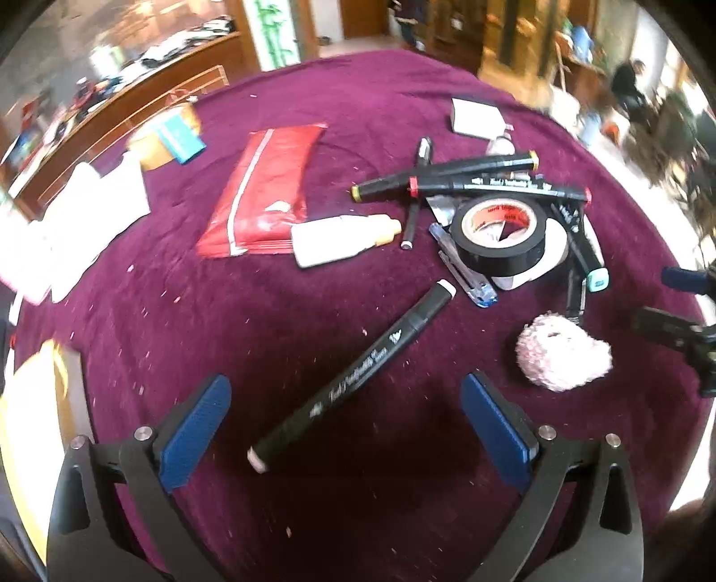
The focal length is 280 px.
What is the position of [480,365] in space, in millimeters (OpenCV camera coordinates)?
(78, 40, 142)

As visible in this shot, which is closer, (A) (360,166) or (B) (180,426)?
(B) (180,426)

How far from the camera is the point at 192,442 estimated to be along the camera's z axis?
0.243 ft

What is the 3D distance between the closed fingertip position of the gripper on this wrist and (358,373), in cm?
0.9

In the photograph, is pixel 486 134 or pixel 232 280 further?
pixel 486 134

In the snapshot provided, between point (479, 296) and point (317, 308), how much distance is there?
10.0 cm

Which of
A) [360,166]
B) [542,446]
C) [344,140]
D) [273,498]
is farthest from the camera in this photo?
[344,140]

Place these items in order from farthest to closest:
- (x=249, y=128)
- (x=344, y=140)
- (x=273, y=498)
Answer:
(x=249, y=128), (x=344, y=140), (x=273, y=498)

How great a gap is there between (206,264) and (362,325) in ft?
0.414

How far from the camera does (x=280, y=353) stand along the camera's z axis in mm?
156

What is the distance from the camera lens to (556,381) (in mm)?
104

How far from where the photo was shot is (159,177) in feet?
0.872

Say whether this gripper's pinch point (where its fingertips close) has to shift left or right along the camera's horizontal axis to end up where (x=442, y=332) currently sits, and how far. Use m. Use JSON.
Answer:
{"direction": "right", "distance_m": 0.057}

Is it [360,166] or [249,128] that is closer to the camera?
[360,166]

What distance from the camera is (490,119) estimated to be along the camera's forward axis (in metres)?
0.226

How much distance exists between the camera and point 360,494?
0.116m

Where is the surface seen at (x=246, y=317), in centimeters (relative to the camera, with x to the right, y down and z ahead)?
(-6.3, 1.4, 16.9)

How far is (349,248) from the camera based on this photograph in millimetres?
171

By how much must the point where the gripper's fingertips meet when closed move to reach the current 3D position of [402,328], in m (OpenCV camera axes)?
(0.030, -0.017, 0.012)

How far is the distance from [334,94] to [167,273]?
0.324 meters

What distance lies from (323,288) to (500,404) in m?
0.123

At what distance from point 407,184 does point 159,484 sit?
21.1 cm

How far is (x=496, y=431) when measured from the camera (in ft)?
0.252

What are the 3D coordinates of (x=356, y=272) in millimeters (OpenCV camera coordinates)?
(7, -14, 177)

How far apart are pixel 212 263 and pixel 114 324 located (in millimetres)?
109

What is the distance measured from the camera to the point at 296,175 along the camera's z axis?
0.648 feet

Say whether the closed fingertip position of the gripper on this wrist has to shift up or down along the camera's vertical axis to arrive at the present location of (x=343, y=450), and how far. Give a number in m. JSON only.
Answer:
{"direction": "down", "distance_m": 0.047}
